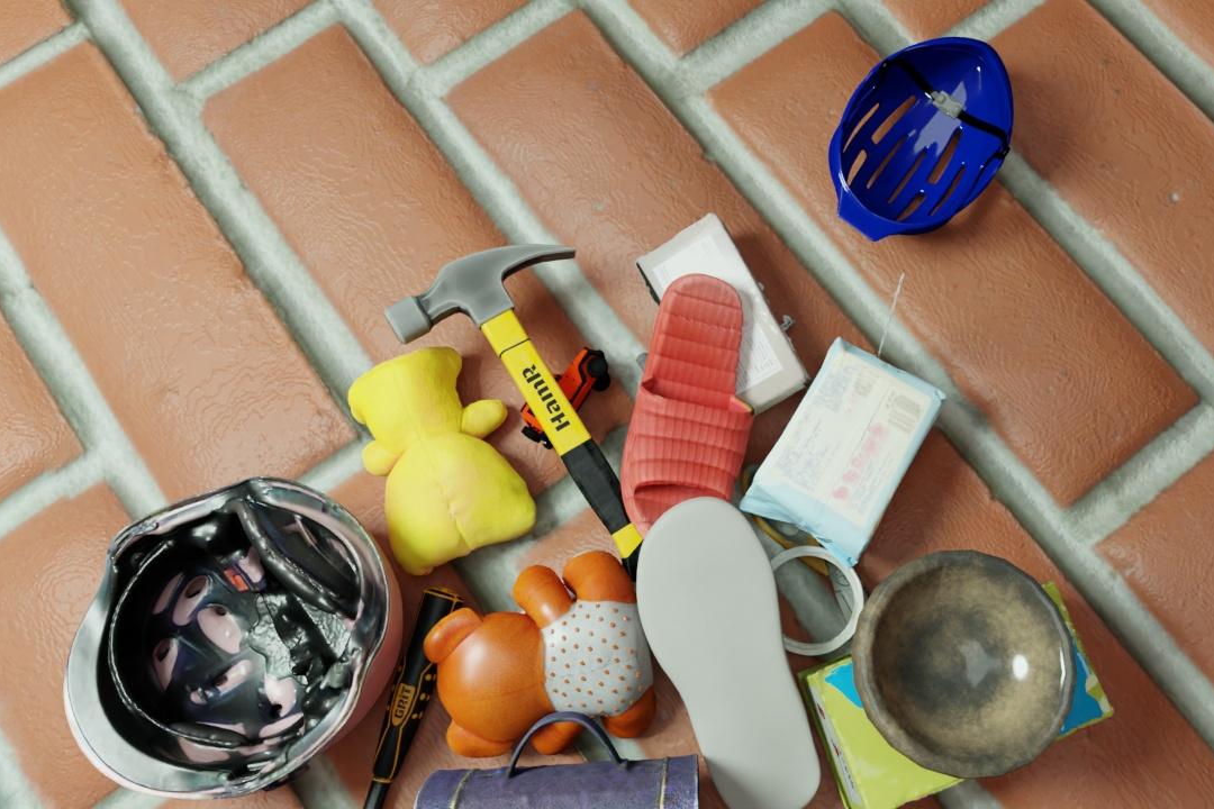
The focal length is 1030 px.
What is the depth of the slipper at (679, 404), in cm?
86.7
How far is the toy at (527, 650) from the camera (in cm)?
83.8
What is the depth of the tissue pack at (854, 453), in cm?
88.9
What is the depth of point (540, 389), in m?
0.869
